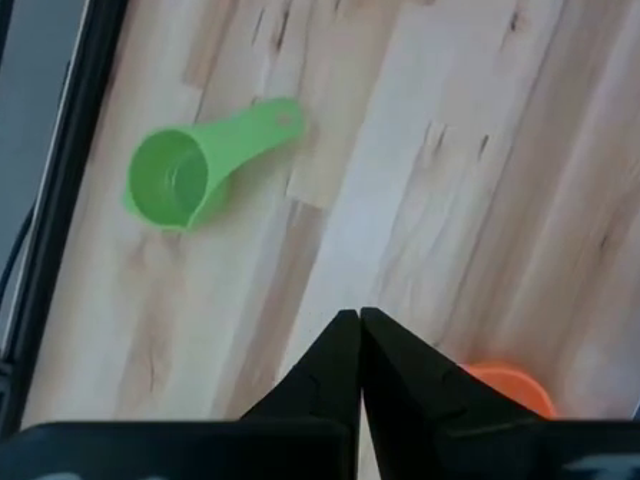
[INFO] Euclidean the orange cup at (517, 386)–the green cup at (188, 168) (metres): 0.260
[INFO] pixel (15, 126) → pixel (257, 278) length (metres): 1.775
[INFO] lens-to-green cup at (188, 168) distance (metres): 0.337
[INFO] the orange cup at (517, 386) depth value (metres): 0.267
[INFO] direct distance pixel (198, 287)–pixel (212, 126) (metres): 0.126
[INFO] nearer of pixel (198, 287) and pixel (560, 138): pixel (560, 138)
